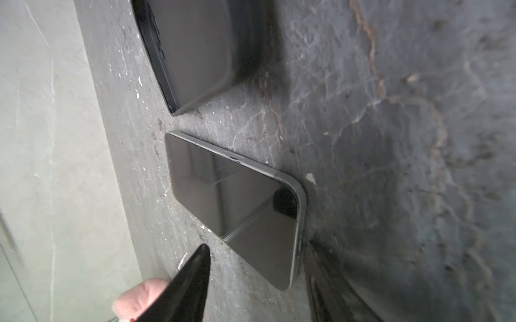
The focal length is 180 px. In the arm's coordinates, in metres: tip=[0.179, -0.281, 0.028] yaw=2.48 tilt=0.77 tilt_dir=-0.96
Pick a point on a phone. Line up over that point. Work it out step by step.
Phone: at (244, 199)
Where the gripper would land: (276, 239)
Error right in the image ≈ -0.026 m
Error up in the image ≈ 0.015 m
Image right, in the arm's axes = (cos(yaw), sin(yaw)) = (cos(2.48), sin(2.48)) = (-0.789, 0.614)
Image up, in the arm's axes = (-sin(yaw), cos(yaw)) = (-0.614, -0.789)
Move = error right × image right + error up × image up = -0.026 × (-0.789, 0.614) + 0.015 × (-0.614, -0.789) = (0.011, -0.028) m
Target = tip + move = (0.179, -0.281) + (0.011, -0.028) = (0.190, -0.309) m
Length of the move = √(0.011² + (-0.028)²) = 0.030 m
Already lined up (within 0.02 m)? 0.030 ≥ 0.02, so no
